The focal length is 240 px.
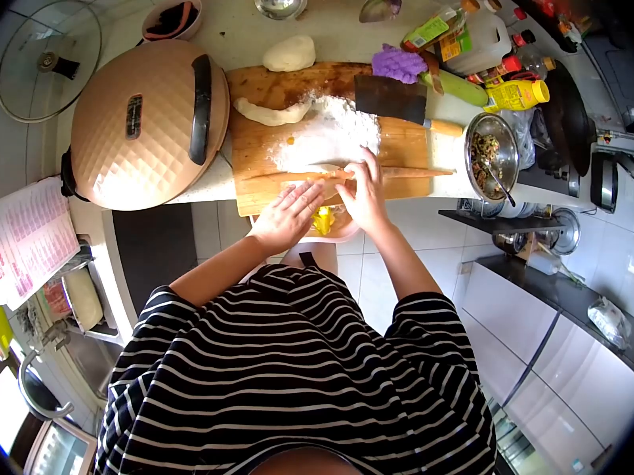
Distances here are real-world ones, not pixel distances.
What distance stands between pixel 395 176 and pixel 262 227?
0.916 feet

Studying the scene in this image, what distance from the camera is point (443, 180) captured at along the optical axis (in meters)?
0.515

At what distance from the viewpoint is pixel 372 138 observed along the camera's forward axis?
446 mm

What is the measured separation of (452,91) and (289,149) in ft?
1.326

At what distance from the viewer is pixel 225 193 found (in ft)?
1.479

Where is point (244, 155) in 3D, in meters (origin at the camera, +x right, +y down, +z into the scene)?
(-0.134, -0.153, 0.421)

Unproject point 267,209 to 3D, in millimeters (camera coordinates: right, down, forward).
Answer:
(-85, -49, 416)

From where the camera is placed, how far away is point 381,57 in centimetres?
37.8

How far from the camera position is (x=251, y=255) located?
38.3 cm

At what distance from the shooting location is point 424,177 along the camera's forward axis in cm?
47.6

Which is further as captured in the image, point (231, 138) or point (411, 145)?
point (411, 145)

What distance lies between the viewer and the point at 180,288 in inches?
11.41

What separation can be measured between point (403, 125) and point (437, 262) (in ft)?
4.572

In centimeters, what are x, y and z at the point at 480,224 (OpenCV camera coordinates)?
(60.2, -4.1, 74.4)

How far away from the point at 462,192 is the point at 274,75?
0.514m

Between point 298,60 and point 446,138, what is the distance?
377mm

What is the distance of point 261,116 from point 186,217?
92.2 centimetres

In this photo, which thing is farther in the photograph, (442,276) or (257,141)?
(442,276)

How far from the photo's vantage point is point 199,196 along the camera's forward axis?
0.442m

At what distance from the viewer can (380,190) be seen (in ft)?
1.350
